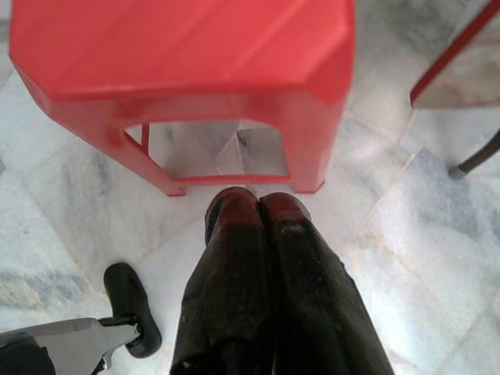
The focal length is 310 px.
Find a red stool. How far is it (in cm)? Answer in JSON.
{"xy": [108, 66], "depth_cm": 22.4}
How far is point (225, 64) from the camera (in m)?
0.212
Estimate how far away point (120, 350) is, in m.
0.637
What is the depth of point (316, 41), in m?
0.207
